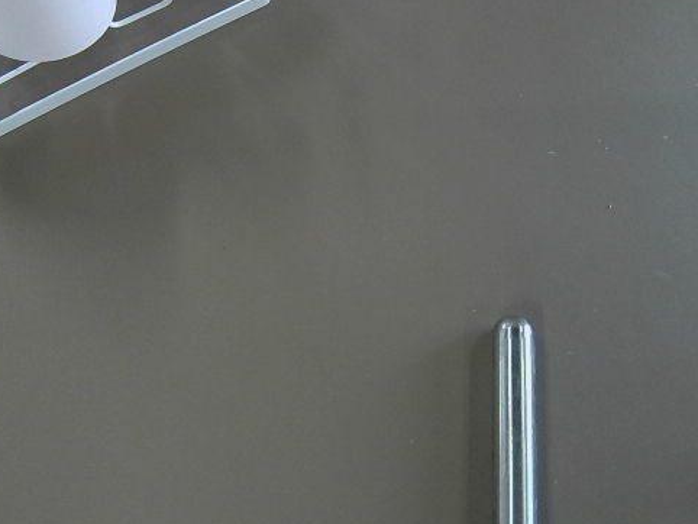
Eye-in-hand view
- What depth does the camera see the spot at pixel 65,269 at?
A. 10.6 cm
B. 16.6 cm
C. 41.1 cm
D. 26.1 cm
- C
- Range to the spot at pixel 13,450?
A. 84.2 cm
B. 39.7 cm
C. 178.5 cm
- B
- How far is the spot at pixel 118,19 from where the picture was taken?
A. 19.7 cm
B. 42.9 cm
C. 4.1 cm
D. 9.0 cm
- B
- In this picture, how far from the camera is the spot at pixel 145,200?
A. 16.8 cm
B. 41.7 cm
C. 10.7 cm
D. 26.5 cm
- B
